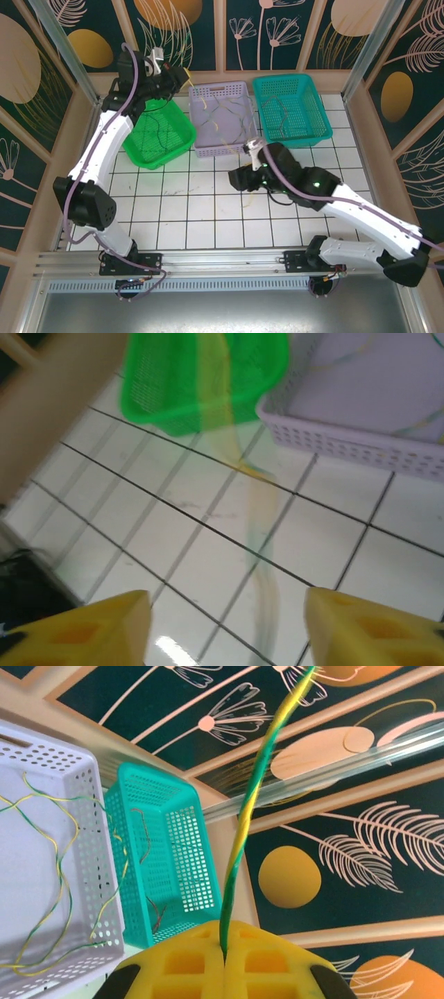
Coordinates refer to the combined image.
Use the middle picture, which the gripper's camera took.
What distance separates the green basket at [164, 381] from point [334, 532] in cm? Tell me briefly. Answer: Approximately 42.0 centimetres.
Okay, the green basket at [164, 381] versus point [102, 609]: which one's closer to the camera? Tell me briefly. Answer: Should be point [102, 609].
How far is point [390, 489] located from point [102, 609] in cm? Tell me briefly. Answer: Straight line: 36.6 centimetres.
Who's closer to the camera, point [390, 489] or point [253, 418]? Answer in a sentence. Answer: Point [390, 489] sits closer.
How far is point [182, 594] from me, looking through this camera in cm? Answer in a sentence. Answer: It's roughly 37.6 centimetres from the lens.
